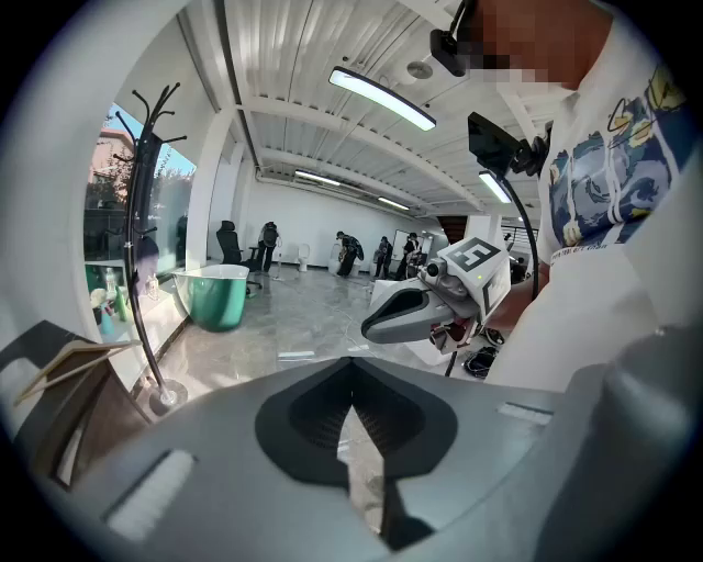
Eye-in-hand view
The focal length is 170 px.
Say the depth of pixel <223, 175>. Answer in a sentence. The estimated depth of pixel <223, 175> from the camera is 2.06 metres.
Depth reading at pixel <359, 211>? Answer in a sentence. Pixel <359, 211> lies at roughly 4.78 metres from the camera.
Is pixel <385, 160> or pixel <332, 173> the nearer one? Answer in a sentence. Of pixel <385, 160> and pixel <332, 173>, the one in front from the camera's view is pixel <385, 160>.
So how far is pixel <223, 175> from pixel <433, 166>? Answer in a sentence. As the crow flies, pixel <223, 175> to pixel <433, 166> is 3.73 metres.
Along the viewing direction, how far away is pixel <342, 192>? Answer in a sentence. From the viewpoint of this photo, pixel <342, 192> is 4.41 metres away.
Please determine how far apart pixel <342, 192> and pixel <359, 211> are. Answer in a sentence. In the real scene, pixel <342, 192> and pixel <359, 211> are separated by 0.76 metres, point to point.
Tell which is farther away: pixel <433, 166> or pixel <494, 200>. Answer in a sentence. Comparing how far pixel <433, 166> and pixel <494, 200> are from the camera, the farther is pixel <494, 200>.
